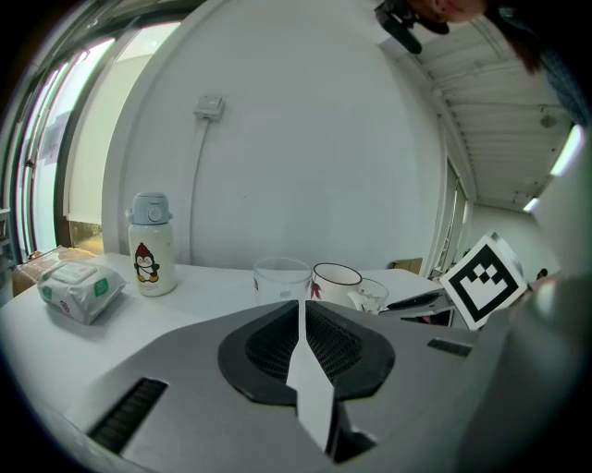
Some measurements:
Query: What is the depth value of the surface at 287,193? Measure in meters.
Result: Approximately 0.482 m.
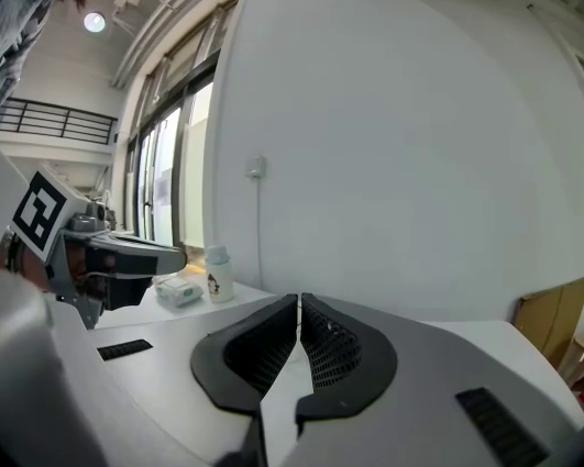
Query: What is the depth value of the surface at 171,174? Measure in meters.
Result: Approximately 1.640 m.
